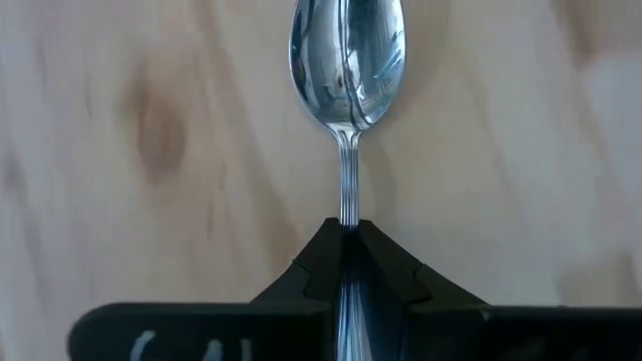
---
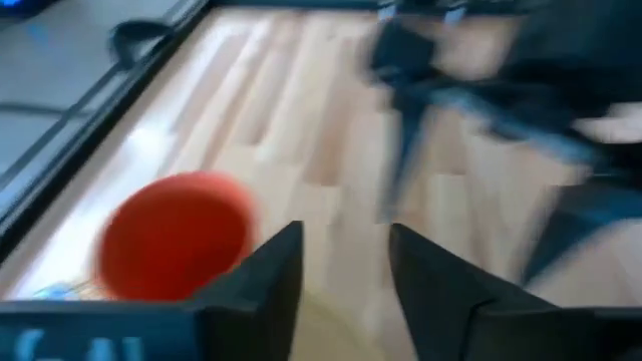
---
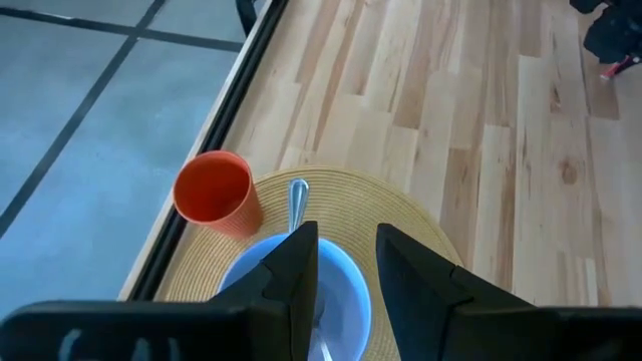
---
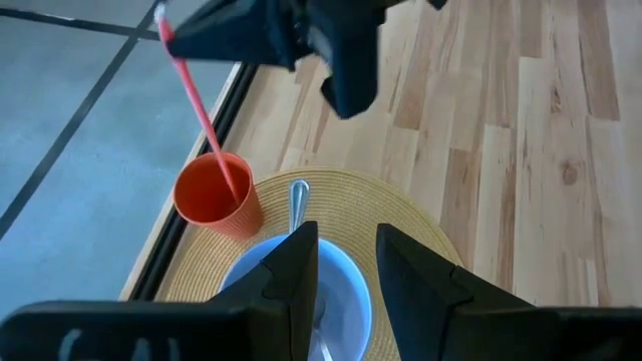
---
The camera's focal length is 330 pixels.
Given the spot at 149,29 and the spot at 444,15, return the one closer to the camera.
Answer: The spot at 444,15
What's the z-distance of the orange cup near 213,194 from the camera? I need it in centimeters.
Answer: 39.1 centimetres
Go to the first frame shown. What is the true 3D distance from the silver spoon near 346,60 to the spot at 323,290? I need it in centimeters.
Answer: 7.0 centimetres
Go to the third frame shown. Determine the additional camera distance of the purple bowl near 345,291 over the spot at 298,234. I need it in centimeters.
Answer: 26.1 centimetres
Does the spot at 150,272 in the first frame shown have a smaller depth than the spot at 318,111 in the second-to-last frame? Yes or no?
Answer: Yes
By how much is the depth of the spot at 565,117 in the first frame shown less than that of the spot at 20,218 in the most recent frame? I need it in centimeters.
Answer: 144.1 centimetres
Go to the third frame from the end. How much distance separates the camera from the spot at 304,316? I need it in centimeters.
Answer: 24.2 centimetres
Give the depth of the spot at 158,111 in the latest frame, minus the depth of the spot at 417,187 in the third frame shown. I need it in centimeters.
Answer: 134.7 centimetres
